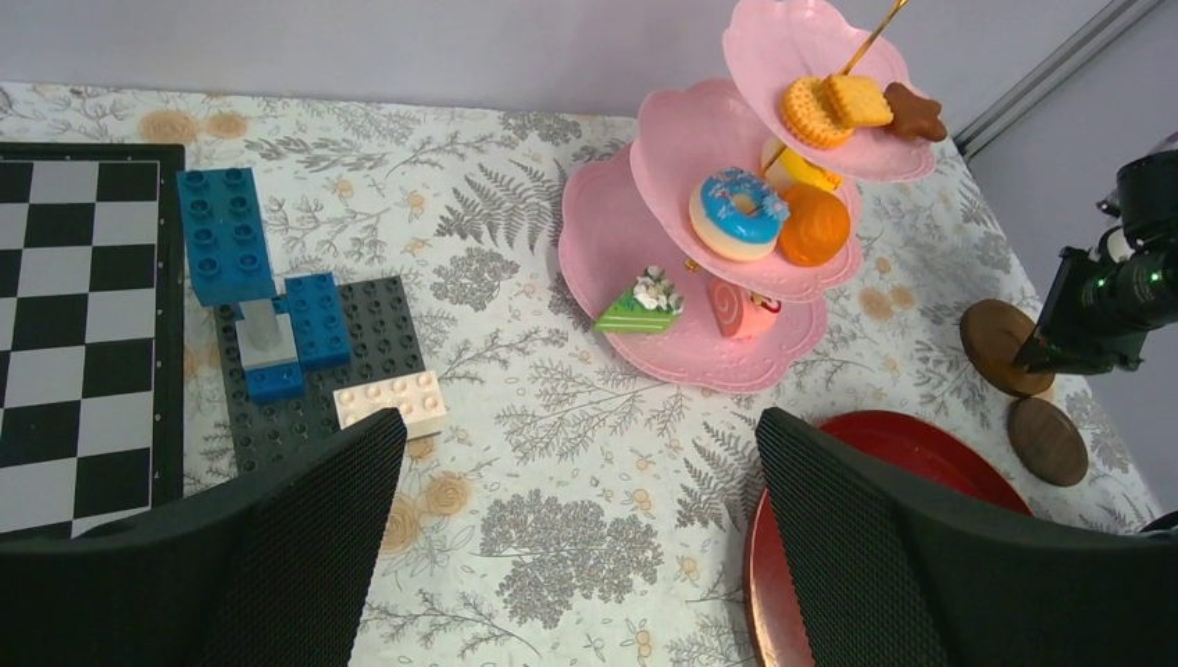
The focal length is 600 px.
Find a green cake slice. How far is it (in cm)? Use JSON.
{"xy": [639, 303], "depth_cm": 46.7}
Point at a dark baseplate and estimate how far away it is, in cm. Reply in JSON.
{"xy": [375, 327], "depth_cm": 43.0}
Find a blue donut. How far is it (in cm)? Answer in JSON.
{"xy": [736, 211], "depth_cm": 40.3}
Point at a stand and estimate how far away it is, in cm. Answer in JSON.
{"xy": [611, 248], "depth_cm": 53.0}
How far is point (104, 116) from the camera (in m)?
0.455
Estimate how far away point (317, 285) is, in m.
0.412
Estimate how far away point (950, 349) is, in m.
0.606
